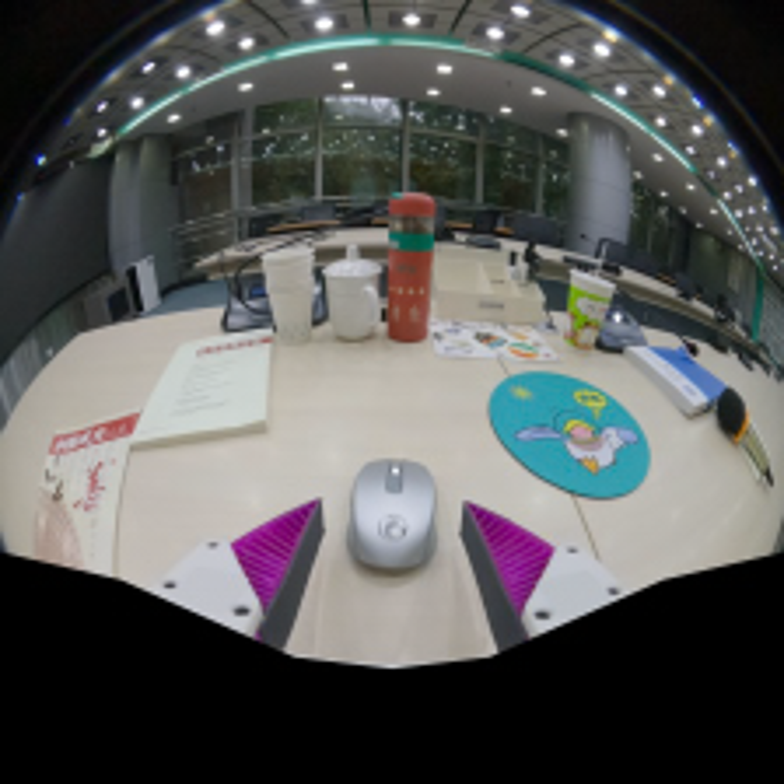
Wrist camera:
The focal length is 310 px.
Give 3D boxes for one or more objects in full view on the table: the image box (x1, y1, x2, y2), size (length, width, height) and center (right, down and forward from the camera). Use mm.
- silver computer mouse: [346, 458, 434, 570]; [81, 57, 33]; [0, 89, 204] mm

